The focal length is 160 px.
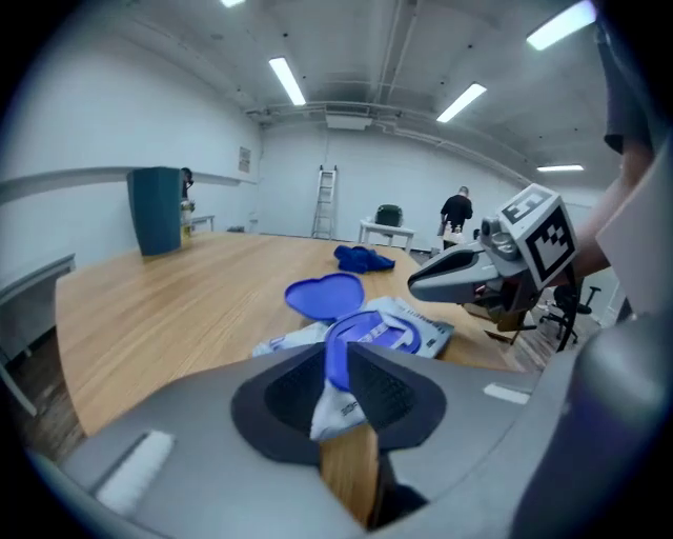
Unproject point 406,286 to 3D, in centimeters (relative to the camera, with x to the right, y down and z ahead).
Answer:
(15.3, 4.8, 32.3)

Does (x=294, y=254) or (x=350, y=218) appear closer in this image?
(x=294, y=254)

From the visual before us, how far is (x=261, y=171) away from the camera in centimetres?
354.5

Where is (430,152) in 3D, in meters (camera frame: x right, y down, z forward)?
(2.387, -2.829, 3.140)

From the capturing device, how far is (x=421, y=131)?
112.61 inches

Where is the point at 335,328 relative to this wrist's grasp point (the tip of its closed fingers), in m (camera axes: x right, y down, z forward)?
(-0.008, 0.012, 0.045)

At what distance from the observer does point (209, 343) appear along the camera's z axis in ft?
0.46

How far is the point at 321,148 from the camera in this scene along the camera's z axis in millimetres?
3338

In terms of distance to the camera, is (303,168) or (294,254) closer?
(294,254)

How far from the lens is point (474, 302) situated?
13.8cm

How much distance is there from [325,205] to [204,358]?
3929 mm

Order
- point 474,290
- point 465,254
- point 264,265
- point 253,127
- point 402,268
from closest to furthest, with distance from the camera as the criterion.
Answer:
point 474,290
point 465,254
point 264,265
point 402,268
point 253,127

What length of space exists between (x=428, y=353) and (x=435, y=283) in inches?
2.92

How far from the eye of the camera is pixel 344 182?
11.714ft

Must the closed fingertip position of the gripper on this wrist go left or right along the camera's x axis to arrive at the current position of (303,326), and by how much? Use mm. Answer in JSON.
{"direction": "left", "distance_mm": 49}

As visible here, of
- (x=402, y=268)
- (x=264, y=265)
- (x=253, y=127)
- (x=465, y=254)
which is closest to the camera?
(x=465, y=254)

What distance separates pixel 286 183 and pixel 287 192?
215 millimetres

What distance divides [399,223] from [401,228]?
0.15 metres

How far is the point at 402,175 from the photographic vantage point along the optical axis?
3.41 meters

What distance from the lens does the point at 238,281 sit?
28.4 centimetres

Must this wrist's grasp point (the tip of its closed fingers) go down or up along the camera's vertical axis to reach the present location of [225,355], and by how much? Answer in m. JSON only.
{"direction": "down", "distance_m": 0.042}

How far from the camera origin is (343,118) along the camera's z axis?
2574mm

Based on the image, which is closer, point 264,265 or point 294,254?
point 264,265

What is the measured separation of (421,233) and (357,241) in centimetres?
171.7

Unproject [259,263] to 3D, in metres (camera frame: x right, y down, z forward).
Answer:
(-0.195, -0.002, 0.382)

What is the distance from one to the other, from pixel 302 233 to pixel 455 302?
13.365 feet

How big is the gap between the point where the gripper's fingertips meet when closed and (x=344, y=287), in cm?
11.6
